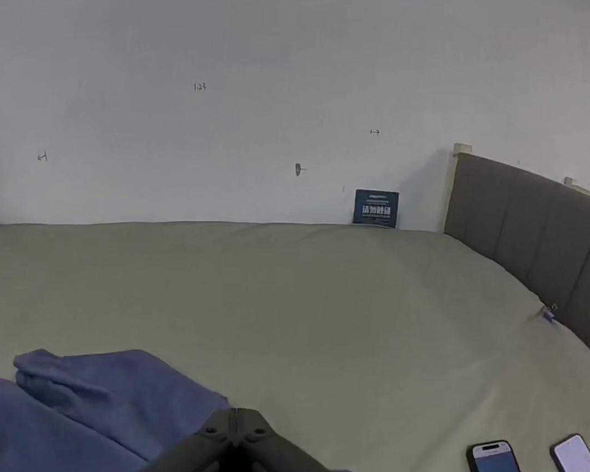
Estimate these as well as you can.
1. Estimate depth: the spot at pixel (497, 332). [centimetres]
I'd say 53 cm.
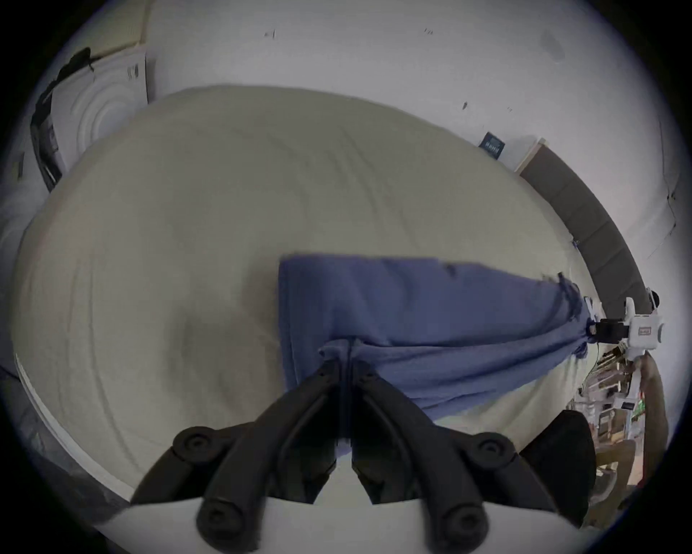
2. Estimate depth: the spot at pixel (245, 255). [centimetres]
I'd say 16 cm.
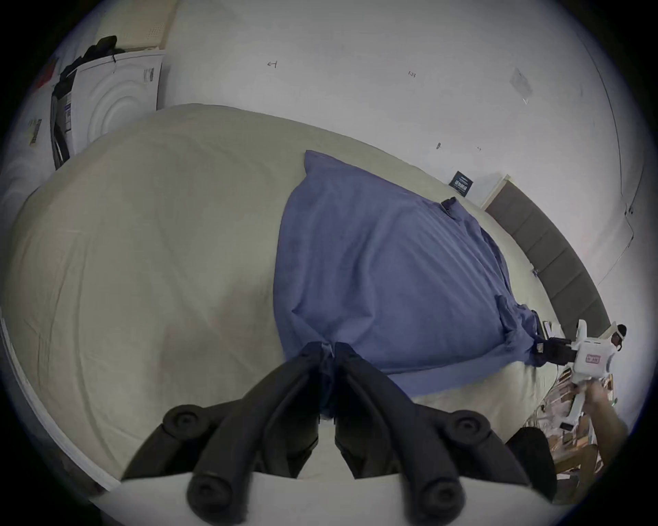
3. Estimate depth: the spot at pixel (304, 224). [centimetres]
I'd say 25 cm.
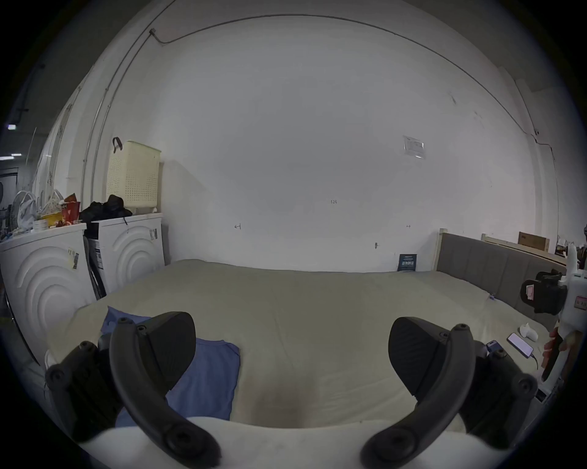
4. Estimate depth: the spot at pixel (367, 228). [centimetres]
I'd say 116 cm.
